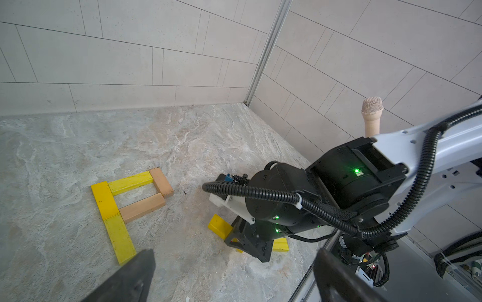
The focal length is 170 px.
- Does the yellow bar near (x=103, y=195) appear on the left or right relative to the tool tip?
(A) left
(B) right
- A
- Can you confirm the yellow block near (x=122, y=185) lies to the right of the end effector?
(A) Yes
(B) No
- B
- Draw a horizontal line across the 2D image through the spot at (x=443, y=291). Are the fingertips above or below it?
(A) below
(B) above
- B
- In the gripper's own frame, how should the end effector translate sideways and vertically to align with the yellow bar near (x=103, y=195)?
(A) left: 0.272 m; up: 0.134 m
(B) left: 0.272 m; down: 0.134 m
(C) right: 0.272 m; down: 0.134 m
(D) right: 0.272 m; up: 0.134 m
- B
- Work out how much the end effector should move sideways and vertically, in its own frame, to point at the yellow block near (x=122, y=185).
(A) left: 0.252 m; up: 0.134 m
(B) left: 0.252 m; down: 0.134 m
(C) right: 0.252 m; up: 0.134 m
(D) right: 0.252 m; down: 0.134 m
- B
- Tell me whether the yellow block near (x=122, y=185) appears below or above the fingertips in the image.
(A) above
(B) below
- A
